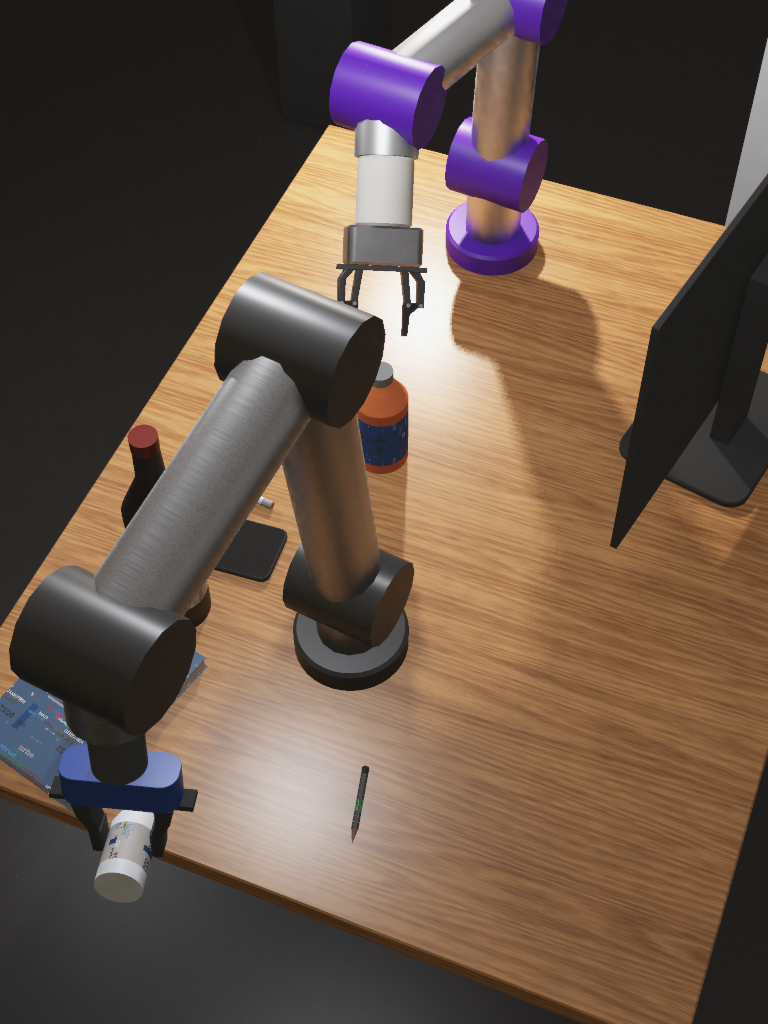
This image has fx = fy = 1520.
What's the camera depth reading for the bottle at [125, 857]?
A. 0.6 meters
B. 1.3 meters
B.
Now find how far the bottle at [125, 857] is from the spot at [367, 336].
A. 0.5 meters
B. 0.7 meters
A.
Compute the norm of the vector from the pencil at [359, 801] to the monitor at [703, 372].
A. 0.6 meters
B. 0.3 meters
A.
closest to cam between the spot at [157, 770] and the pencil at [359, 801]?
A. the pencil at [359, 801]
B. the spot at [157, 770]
B.
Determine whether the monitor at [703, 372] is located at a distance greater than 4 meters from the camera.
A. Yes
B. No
B.
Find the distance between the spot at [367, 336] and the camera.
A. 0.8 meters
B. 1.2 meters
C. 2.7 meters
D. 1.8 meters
B.
